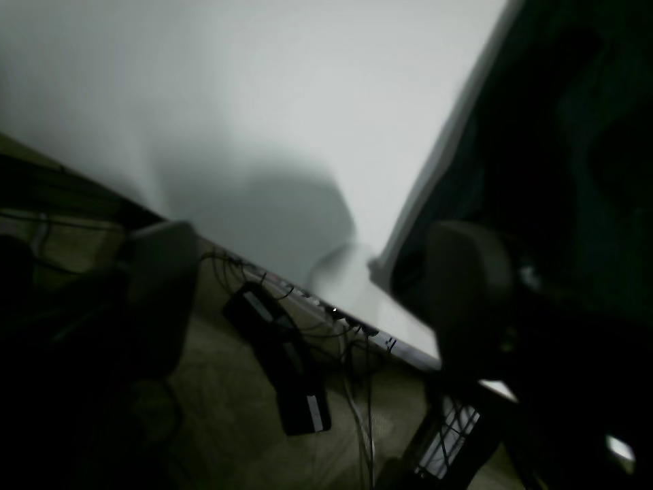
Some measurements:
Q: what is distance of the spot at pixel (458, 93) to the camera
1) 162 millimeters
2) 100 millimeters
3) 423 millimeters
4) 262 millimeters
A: 1) 162 millimeters
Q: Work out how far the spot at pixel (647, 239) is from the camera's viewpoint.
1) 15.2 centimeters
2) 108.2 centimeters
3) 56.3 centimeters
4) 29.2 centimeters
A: 1) 15.2 centimeters
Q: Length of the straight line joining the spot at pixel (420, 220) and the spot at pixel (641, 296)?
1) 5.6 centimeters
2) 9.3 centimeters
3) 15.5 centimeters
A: 2) 9.3 centimeters
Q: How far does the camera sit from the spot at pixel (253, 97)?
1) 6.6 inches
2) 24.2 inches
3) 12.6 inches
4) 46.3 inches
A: 1) 6.6 inches
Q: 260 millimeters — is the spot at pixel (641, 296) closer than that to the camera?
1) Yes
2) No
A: 1) Yes
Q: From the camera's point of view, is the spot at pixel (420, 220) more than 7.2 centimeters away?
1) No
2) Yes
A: 2) Yes
